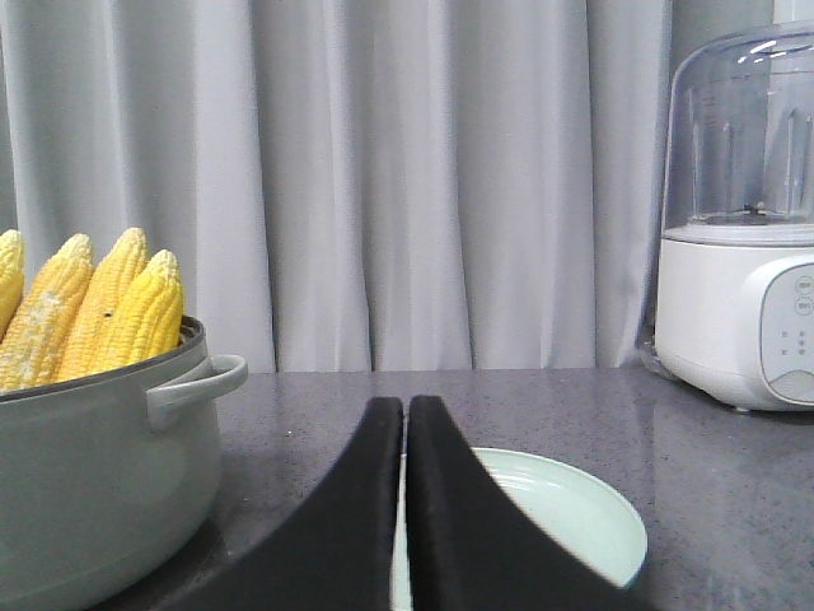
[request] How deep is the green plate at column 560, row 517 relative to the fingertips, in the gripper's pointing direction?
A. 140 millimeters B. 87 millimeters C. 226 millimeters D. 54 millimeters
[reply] C
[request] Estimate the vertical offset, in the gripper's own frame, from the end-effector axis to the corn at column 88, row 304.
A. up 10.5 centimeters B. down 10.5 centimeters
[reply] B
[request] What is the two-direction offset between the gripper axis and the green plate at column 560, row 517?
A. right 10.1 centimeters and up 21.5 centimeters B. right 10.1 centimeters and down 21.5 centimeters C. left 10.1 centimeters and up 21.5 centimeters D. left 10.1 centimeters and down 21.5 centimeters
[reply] B
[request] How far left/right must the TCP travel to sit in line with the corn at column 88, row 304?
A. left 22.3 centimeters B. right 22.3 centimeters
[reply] A
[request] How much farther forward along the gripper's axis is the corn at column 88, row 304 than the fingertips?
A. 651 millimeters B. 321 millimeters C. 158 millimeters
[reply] B
